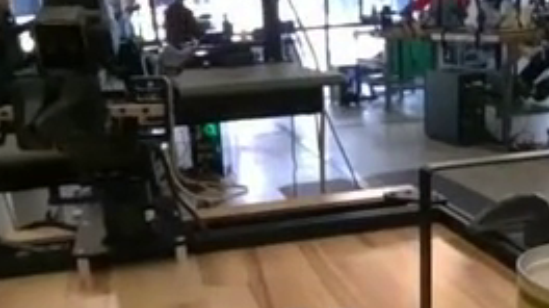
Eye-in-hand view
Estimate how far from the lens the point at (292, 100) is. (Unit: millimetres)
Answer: Approx. 1179 mm.
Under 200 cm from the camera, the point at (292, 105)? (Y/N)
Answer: Y.
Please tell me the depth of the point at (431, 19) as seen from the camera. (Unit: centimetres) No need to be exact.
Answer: Approx. 508 cm.
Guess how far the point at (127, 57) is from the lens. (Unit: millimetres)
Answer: Approx. 637 mm.
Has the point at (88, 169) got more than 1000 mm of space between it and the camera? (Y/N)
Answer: N.
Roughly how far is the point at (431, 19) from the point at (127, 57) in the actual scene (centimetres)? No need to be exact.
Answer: Approx. 471 cm.
